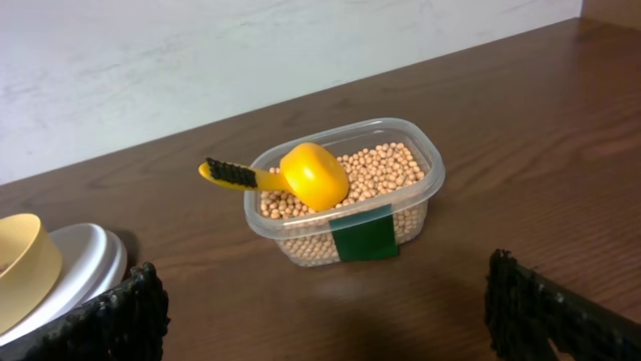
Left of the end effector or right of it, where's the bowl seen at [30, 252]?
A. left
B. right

A

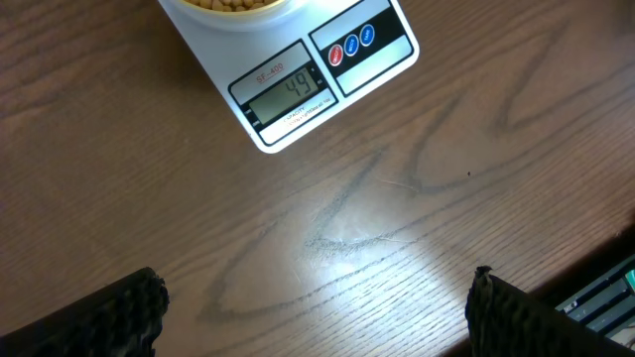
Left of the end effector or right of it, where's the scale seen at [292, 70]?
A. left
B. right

A

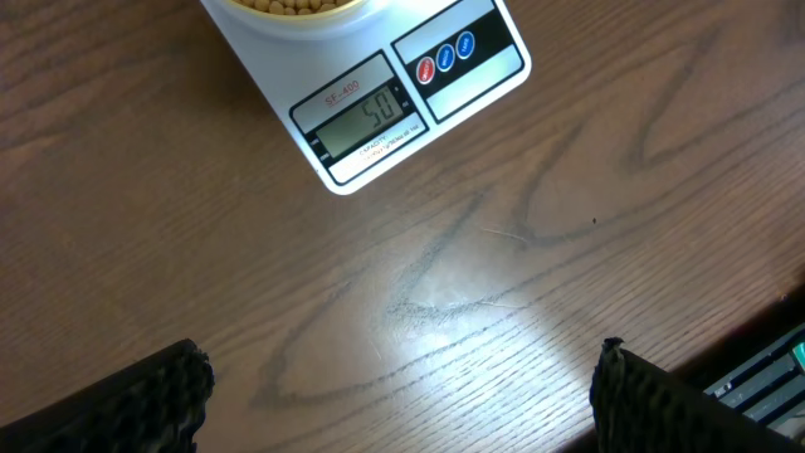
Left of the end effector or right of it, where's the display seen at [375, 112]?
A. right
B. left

B

